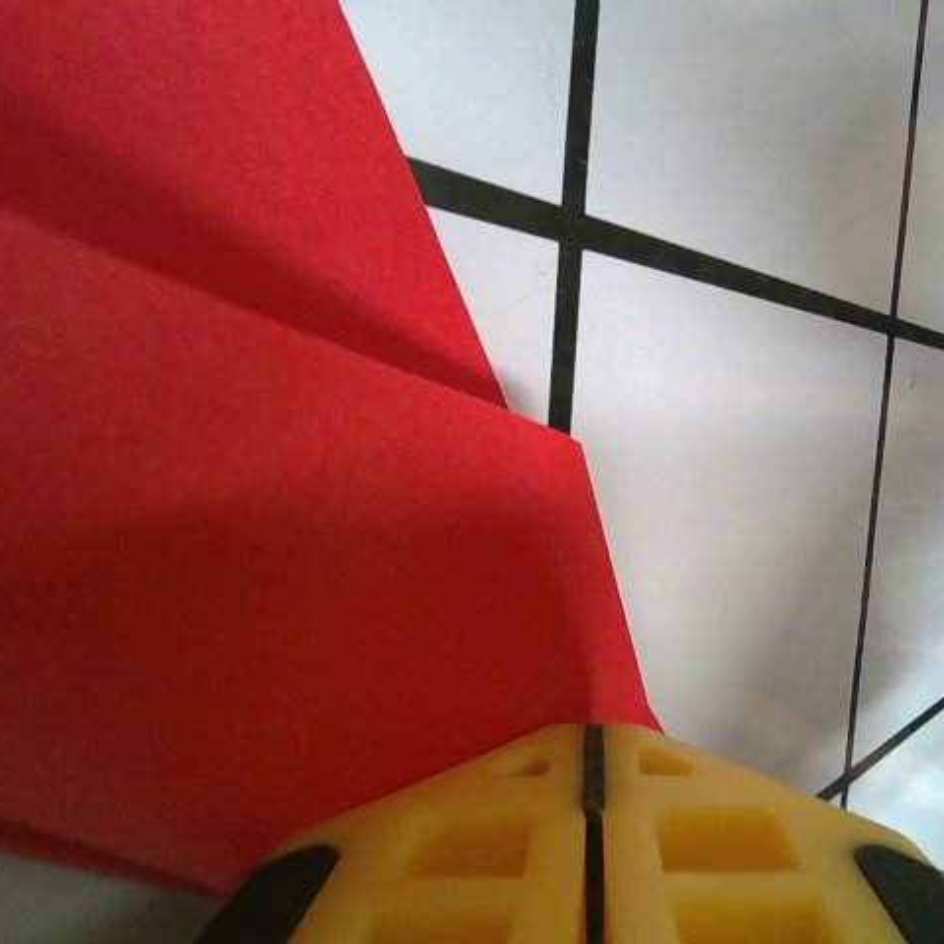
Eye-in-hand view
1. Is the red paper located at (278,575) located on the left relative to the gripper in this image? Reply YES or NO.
YES
